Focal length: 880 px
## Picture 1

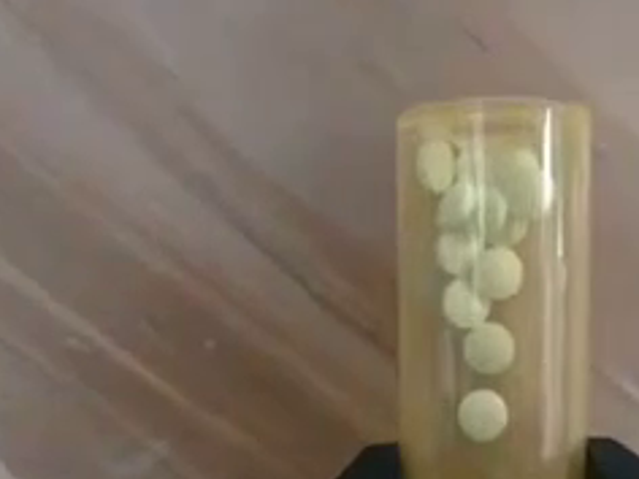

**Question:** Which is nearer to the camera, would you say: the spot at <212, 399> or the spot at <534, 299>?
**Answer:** I'd say the spot at <534, 299>.

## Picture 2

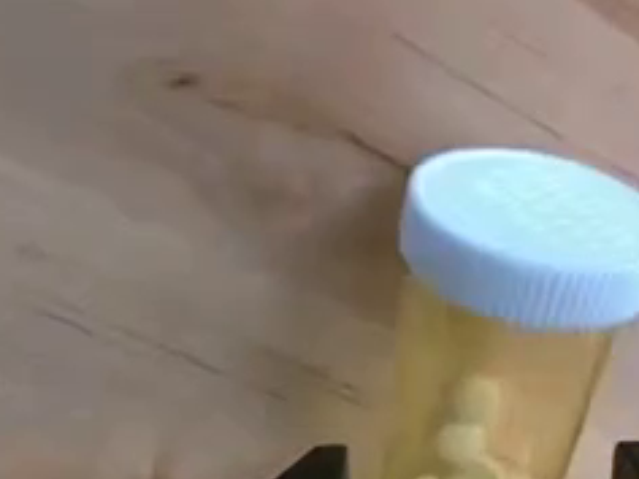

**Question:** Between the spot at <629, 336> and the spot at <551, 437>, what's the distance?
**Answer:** ~0.018 meters

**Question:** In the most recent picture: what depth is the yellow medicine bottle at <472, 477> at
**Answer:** Roughly 0.110 meters from the viewpoint.

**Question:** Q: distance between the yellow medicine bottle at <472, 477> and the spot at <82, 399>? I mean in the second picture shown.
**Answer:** The distance is about 0.050 meters.

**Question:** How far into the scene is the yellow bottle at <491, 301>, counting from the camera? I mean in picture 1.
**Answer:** Estimated at 0.096 meters.

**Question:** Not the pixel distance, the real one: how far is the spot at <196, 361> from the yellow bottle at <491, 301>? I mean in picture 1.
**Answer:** About 0.042 meters apart.

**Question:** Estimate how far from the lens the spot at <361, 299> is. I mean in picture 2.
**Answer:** I'd estimate 0.109 meters.

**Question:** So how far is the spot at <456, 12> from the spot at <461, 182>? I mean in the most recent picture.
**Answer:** My estimate is 0.018 meters.

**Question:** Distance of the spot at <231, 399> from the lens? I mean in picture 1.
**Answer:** Close to 0.116 meters.

